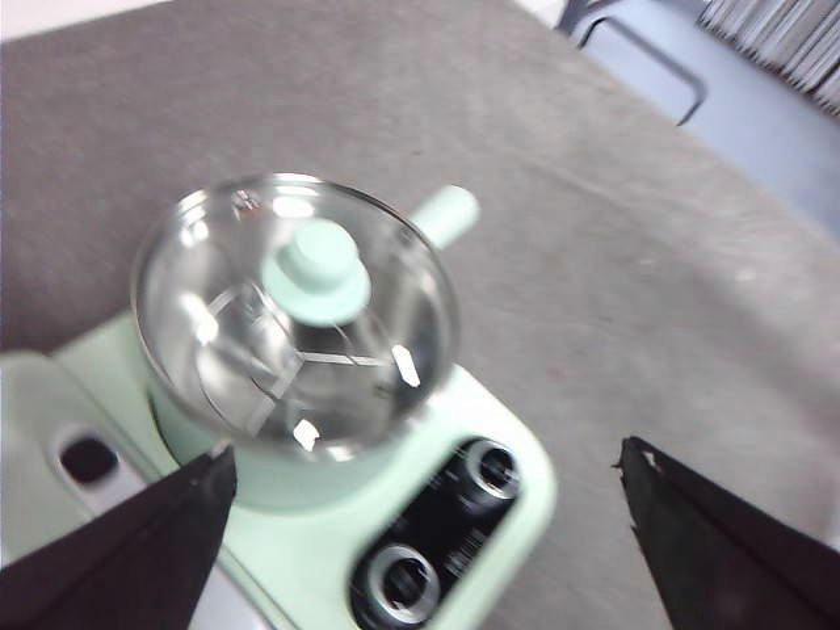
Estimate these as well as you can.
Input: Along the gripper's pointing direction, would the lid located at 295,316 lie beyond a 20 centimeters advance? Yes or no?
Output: No
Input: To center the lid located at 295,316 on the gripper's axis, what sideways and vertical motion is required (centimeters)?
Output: left 6.2; down 2.4
